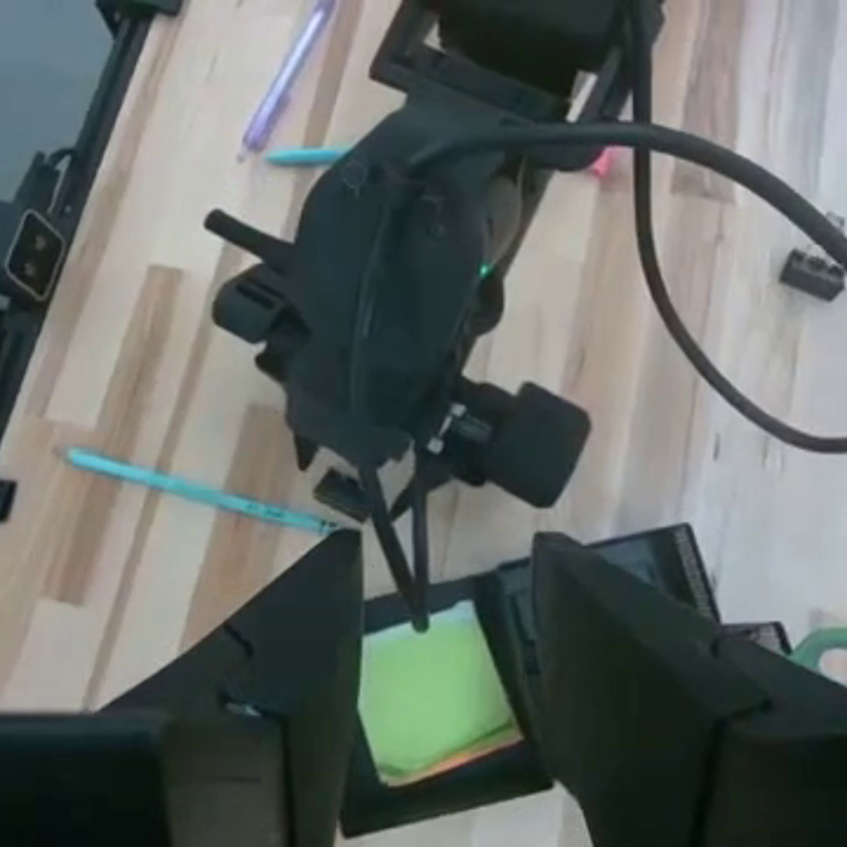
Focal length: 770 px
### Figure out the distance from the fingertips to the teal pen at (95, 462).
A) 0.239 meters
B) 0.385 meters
B

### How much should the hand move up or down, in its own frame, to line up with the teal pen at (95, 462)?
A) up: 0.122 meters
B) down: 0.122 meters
B

